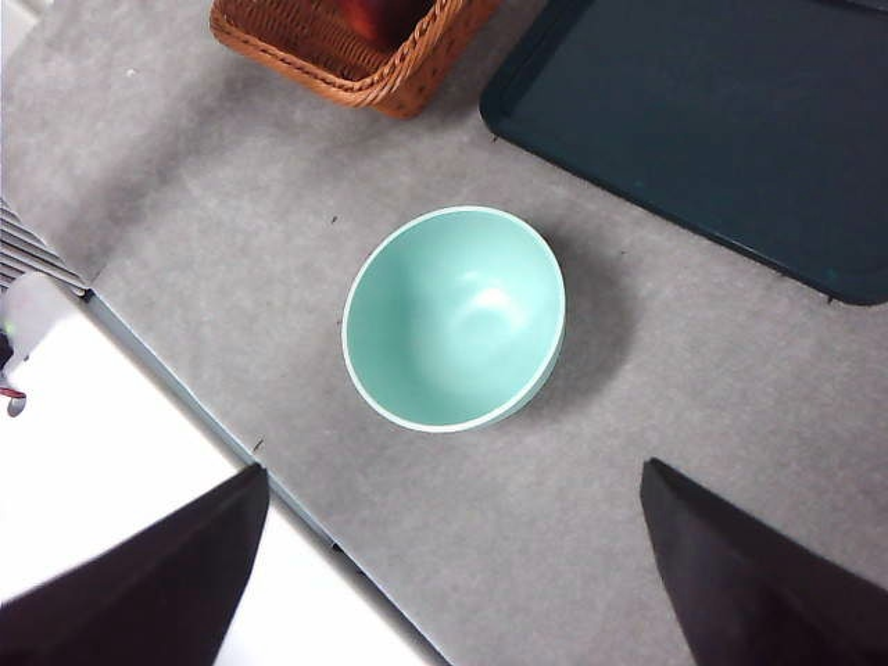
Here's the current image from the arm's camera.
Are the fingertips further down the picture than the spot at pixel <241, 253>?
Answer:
Yes.
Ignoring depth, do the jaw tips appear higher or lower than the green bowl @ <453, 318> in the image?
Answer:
The jaw tips are lower in the image.
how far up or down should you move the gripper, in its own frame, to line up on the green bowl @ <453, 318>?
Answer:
Move 0.054 m down.
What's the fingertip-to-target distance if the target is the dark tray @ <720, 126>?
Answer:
The dark tray @ <720, 126> is 0.307 m away.
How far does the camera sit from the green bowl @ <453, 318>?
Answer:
Depth: 0.368 m.
